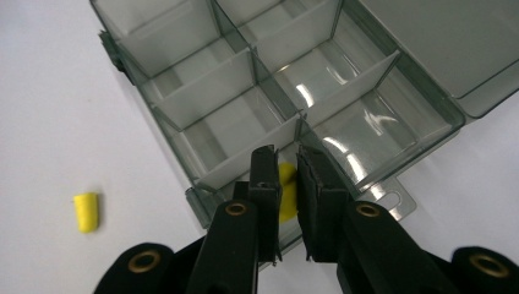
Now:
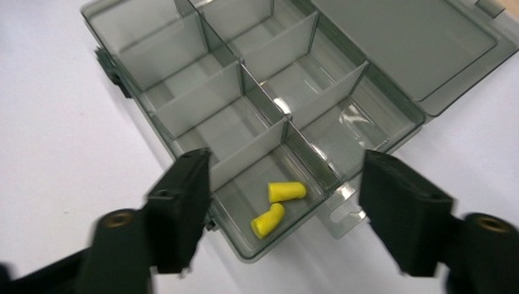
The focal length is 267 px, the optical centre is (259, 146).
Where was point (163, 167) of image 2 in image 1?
[168, 159]
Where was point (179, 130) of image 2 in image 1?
[186, 121]
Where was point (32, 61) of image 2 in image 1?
[43, 44]
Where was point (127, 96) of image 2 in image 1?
[132, 83]
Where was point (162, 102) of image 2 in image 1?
[169, 90]
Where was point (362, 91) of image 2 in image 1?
[391, 83]
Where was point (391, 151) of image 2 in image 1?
[422, 156]
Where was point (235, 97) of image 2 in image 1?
[247, 86]
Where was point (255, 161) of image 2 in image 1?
hidden
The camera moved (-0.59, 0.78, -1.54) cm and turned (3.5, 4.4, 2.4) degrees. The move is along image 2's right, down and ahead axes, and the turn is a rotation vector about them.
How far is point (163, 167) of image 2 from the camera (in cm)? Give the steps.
Same point in image 1: (168, 159)
Lens distortion: small
Corrected for the turn = (168, 159) rotated by (-3.5, -4.4, -2.4) degrees = (145, 180)
Disparity in x = 145 - 163 = -18 px
Pixels from centre = 145 - 259 = -114 px
Depth = (focal length * move right - pixels from centre * move ahead) / disparity = (267 * (-0.59) - (-114) * (-1.54)) / (-18) = (-157.53 - 175.56) / (-18) = -333.09 / (-18) = 18.5 cm
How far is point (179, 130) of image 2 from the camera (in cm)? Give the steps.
Same point in image 1: (186, 121)
Lens distortion: small
Corrected for the turn = (186, 121) rotated by (-3.5, -4.4, -2.4) degrees = (163, 141)
Disparity in x = 163 - 179 = -16 px
Pixels from centre = 163 - 259 = -96 px
Depth = (focal length * move right - pixels from centre * move ahead) / disparity = (267 * (-0.59) - (-96) * (-1.54)) / (-16) = (-157.53 - 147.84) / (-16) = -305.37 / (-16) = 19.1 cm
